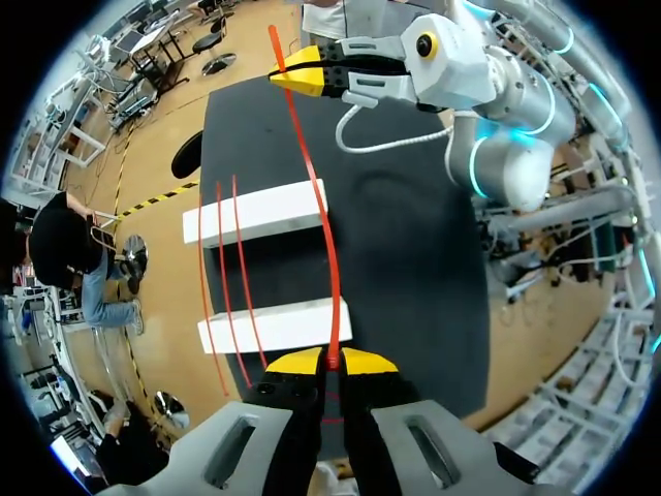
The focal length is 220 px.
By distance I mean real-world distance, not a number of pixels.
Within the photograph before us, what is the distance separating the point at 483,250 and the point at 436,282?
2.990ft

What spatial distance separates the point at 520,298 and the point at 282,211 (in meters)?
1.889

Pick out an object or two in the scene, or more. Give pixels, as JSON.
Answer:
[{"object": "thin red tape", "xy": [331, 253]}]

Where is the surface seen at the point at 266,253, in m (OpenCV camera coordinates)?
(-0.148, -0.004, 0.460)

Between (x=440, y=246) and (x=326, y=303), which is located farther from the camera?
(x=440, y=246)

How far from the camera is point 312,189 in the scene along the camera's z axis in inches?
14.29

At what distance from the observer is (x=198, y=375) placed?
1158 millimetres

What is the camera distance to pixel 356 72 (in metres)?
0.140

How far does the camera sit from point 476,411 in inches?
17.98

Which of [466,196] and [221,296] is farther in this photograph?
[466,196]

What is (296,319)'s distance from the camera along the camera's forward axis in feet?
1.137

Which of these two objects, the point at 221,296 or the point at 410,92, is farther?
the point at 221,296

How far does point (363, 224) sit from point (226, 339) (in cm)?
36.3

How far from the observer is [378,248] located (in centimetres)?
47.6

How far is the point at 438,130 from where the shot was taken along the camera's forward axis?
510mm

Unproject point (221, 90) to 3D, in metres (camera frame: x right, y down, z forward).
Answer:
(-0.367, -0.532, 0.483)

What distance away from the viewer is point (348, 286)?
46.7 cm

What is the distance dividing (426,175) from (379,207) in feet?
0.528
